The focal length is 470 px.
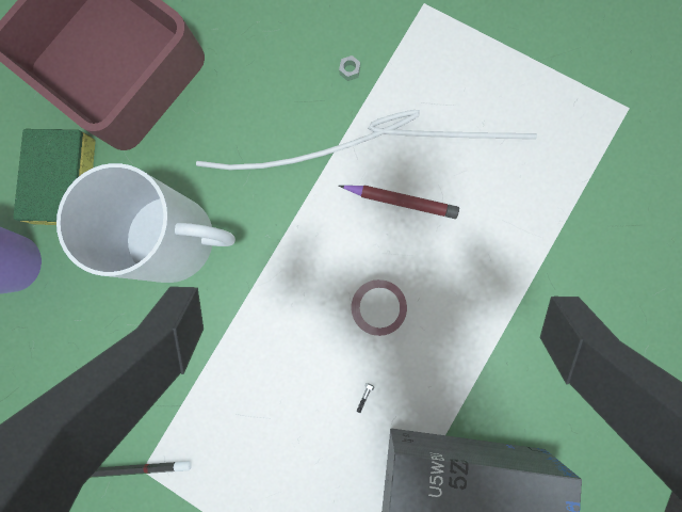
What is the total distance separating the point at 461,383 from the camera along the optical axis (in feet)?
1.432

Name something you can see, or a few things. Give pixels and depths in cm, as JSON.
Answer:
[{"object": "nut", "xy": [350, 74], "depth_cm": 46.5}, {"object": "bolt", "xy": [364, 397], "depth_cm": 43.4}, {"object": "mug", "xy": [130, 225], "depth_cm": 46.8}, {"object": "bottle", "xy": [378, 307], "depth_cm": 35.7}, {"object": "marker", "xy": [404, 201], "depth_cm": 44.5}, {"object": "pencil", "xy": [143, 468], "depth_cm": 43.8}]

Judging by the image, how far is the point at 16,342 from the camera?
1.532 feet

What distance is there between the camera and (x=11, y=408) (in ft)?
1.511

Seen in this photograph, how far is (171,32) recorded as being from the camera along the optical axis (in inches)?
19.22

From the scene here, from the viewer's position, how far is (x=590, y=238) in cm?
44.5

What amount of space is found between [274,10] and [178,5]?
3.99 inches

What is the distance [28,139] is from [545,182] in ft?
1.633

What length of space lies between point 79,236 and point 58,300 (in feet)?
0.398

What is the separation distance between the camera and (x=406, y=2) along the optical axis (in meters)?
0.480

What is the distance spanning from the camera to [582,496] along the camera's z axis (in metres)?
0.422

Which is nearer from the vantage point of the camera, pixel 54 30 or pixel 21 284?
pixel 21 284

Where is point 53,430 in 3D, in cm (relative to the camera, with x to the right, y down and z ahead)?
(-5.8, 3.5, 9.6)

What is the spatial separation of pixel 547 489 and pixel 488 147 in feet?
0.973

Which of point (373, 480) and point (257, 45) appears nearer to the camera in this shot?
point (373, 480)

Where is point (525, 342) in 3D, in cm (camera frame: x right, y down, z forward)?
(17.1, 8.0, 43.8)

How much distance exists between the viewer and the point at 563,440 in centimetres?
42.8
